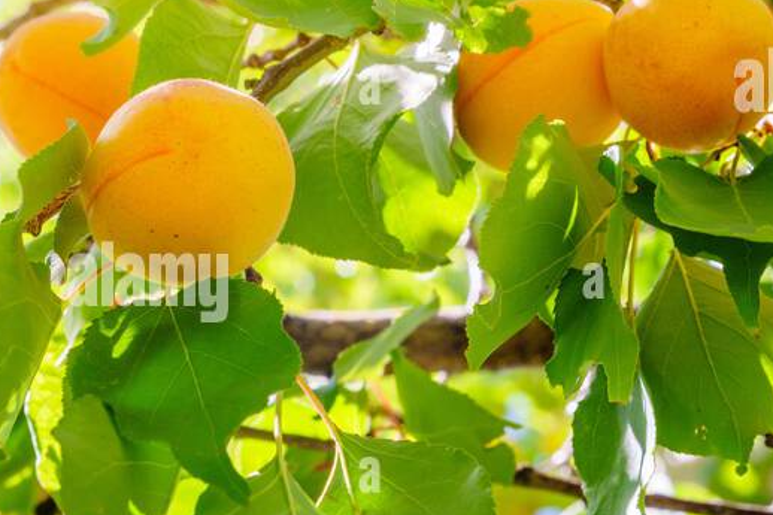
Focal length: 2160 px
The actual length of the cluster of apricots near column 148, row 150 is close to 7.8cm.
